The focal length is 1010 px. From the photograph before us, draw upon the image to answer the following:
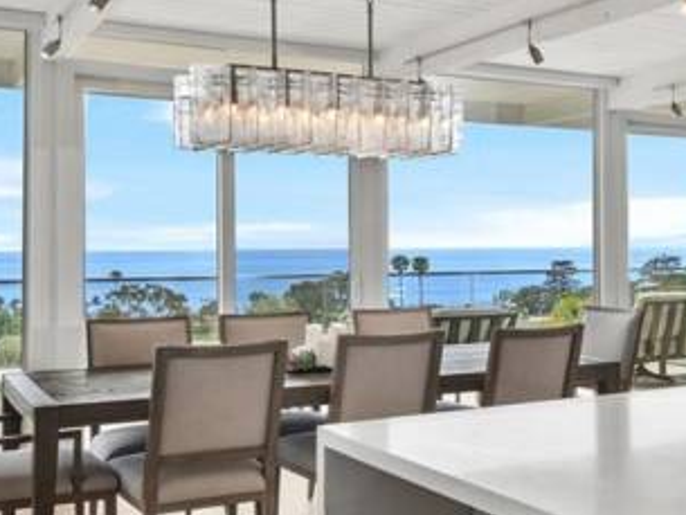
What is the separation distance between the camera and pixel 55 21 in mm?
5795

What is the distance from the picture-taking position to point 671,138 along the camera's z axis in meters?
8.34

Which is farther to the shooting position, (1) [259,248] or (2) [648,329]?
(2) [648,329]

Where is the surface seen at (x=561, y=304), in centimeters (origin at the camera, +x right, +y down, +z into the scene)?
(173, 37, 781)

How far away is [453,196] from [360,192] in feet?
2.67

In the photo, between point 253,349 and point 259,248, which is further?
point 259,248

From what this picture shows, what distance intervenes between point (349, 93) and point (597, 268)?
360cm

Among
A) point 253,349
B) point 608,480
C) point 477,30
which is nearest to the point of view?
point 608,480

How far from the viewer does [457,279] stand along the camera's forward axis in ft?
24.3

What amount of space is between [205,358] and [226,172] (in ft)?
10.3

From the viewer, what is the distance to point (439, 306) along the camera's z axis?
23.3ft

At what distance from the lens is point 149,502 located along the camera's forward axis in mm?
3528

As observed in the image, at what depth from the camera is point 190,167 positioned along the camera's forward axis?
649 cm

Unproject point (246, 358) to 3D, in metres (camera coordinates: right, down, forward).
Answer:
(-0.32, 0.35, 3.57)

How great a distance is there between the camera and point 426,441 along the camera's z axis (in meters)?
1.89

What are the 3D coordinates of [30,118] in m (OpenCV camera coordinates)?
(-1.73, -0.78, 6.07)

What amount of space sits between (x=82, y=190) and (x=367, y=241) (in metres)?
1.87

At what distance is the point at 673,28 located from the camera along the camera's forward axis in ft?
20.1

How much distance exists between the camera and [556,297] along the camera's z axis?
7822 millimetres

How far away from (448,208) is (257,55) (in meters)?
1.74

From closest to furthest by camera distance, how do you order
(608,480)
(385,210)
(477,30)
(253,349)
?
(608,480)
(253,349)
(477,30)
(385,210)

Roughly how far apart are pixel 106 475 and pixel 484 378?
151 centimetres

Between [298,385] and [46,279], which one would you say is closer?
[298,385]
